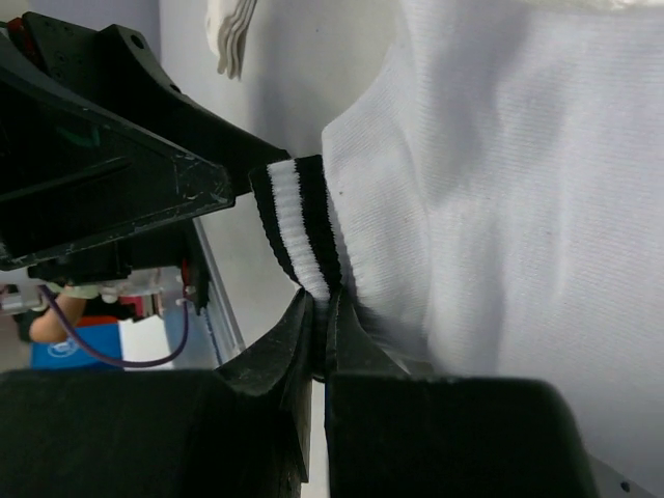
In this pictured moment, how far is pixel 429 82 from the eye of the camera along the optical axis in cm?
9.4

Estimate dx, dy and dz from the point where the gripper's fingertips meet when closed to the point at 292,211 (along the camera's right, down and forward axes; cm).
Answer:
(-1.1, -3.0, -1.5)

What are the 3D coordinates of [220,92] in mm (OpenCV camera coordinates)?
(-91, -117, 307)

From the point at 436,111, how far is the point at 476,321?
0.051 metres

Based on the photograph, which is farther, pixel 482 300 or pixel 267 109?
pixel 267 109

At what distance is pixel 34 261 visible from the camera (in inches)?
5.79

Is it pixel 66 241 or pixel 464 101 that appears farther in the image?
pixel 66 241

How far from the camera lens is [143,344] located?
245.7cm

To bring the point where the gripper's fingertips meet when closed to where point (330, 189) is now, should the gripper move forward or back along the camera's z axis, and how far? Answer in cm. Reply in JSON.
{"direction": "back", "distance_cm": 2.0}

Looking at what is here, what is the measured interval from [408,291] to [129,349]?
2747 mm

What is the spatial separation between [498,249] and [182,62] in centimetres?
44.4

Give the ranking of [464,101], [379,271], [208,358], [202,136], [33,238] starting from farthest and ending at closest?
[208,358], [202,136], [33,238], [379,271], [464,101]

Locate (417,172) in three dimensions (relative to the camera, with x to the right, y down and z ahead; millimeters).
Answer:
(20, -19, 105)

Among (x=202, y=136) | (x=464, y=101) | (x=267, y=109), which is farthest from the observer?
(x=267, y=109)

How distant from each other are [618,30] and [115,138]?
14.2cm

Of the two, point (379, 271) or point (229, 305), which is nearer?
point (379, 271)

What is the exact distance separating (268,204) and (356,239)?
3.3cm

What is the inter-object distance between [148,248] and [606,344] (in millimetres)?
465

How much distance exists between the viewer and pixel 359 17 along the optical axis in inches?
5.38

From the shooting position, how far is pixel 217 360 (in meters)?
0.413

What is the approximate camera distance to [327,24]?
155 mm

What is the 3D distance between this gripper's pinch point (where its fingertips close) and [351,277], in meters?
0.021

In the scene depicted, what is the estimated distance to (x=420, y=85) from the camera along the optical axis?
0.095 m

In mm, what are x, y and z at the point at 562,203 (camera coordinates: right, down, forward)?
(45, -9, 82)

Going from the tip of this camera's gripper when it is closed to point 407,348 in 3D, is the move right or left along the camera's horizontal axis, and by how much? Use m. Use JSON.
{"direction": "right", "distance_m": 0.026}

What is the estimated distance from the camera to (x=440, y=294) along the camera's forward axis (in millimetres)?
106

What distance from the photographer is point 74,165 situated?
5.60 inches
